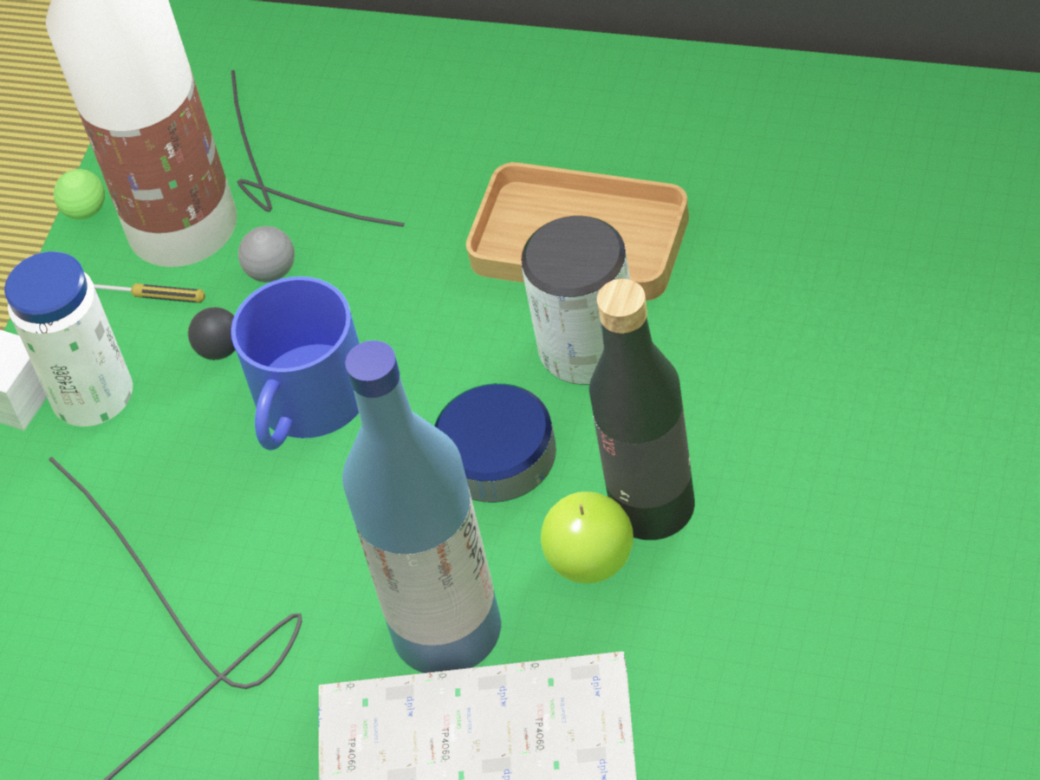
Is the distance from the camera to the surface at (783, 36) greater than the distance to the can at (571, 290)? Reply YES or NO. YES
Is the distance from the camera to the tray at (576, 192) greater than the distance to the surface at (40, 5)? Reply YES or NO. NO
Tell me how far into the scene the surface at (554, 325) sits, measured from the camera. 1.81 meters
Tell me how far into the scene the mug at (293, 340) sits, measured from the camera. 1.90 meters
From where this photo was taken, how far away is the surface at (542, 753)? 1.66 meters
